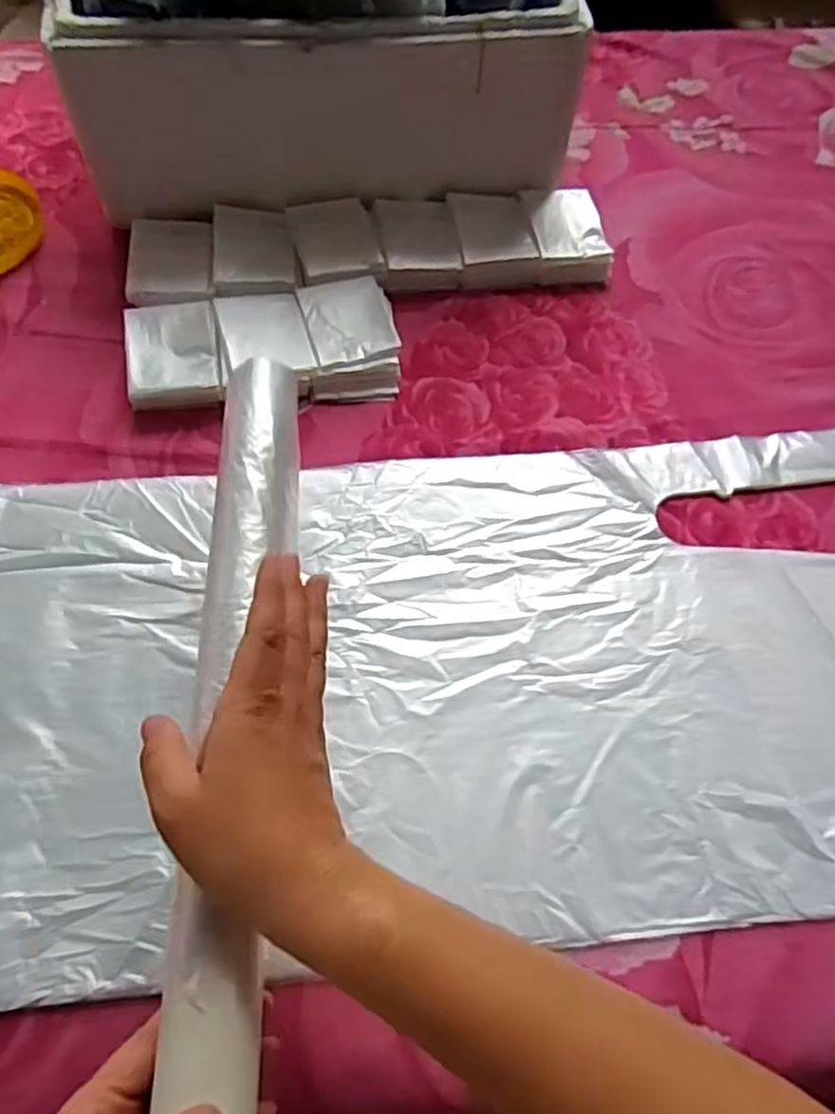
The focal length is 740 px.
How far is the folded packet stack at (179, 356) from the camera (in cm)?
55.7
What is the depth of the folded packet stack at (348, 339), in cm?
57.2
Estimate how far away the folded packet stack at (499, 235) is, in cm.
63.2
